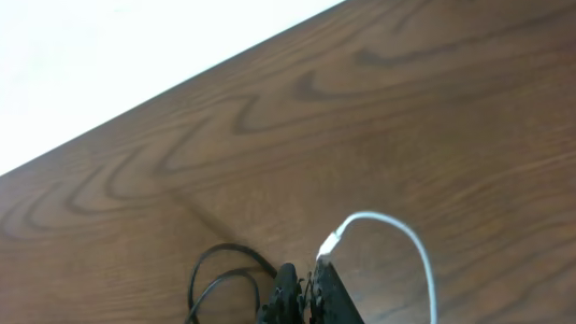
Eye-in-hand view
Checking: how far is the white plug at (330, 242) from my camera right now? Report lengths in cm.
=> The distance between the lens and the white plug at (330, 242) is 36.2 centimeters.
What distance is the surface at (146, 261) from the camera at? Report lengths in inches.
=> The surface at (146, 261) has a depth from the camera of 18.6 inches.
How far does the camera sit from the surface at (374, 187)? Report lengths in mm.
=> The range from the camera to the surface at (374, 187) is 349 millimeters.
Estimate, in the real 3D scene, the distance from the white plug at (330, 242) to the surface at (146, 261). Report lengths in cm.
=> The segment joining the white plug at (330, 242) and the surface at (146, 261) has a length of 26.5 centimeters.
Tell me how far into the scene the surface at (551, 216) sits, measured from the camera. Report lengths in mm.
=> The distance from the camera to the surface at (551, 216) is 279 millimeters.
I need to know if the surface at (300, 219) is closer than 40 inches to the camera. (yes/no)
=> Yes.
